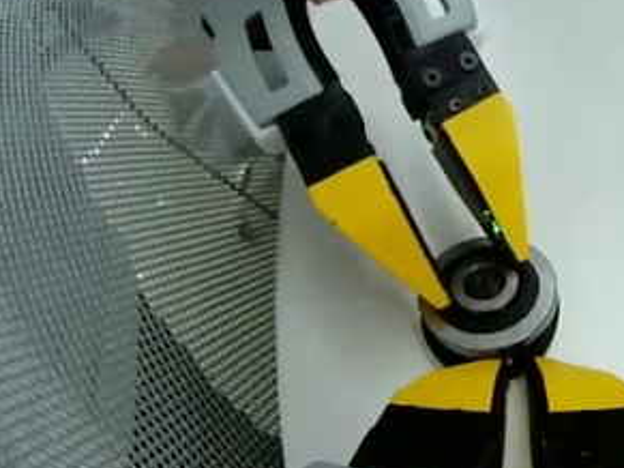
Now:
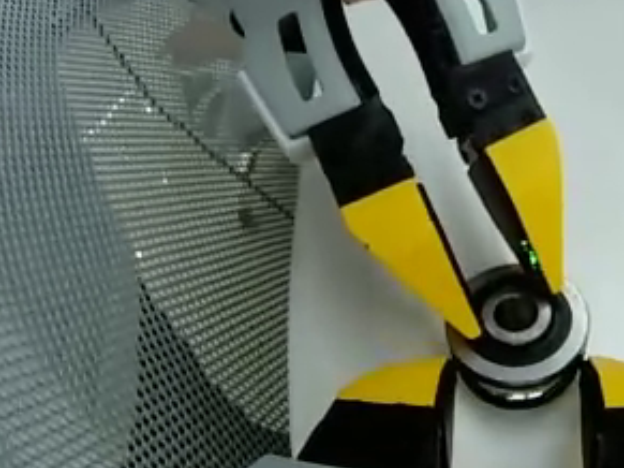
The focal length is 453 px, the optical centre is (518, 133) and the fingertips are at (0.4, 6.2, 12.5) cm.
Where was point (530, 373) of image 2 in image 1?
[500, 340]
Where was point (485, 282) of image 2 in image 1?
[455, 255]
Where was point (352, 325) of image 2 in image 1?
[337, 313]
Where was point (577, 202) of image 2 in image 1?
[541, 174]
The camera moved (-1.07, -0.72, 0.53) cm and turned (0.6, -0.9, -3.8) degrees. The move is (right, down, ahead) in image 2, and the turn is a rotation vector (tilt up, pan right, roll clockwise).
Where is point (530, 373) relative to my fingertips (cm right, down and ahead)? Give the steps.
Match in image 1: (500, 340)
Lens distortion: too large to triangulate
Depth ≈ 10.7 cm
Right of the camera ≈ 0.3 cm
Down from the camera ≈ 6.3 cm
From the fingertips = (right, down, depth) - fingertips = (0.3, 6.3, 10.7) - (0.4, 6.2, 12.5) = (-0.1, 0.1, -1.8) cm
Would the fingertips close on that exact spot? yes
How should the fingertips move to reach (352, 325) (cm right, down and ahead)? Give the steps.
Match in image 1: (337, 313)
Lens distortion: too large to triangulate
Depth ≈ 13.8 cm
Right of the camera ≈ -5.7 cm
Down from the camera ≈ 6.6 cm
From the fingertips = (right, down, depth) - fingertips = (-5.7, 6.6, 13.8) - (0.4, 6.2, 12.5) = (-6.1, 0.4, 1.3) cm
Would the fingertips close on that exact spot? no
